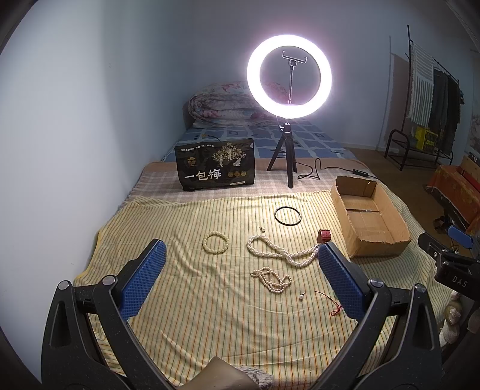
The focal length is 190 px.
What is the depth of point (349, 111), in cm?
166.6
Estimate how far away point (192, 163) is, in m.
0.537
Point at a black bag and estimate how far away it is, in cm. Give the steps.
Location: (224, 163)
Edge pixels: (177, 168), (254, 160)
Apparent size = sqrt((254 - 177)**2 + (168 - 160)**2) = 77 px
Actual size ~ 23.6 cm
Depth = focal length * actual size / apparent size = 190 * 23.6 / 77 = 58.2 cm
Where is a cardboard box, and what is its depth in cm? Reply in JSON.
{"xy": [374, 229], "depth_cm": 39.1}
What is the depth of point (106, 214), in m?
0.430
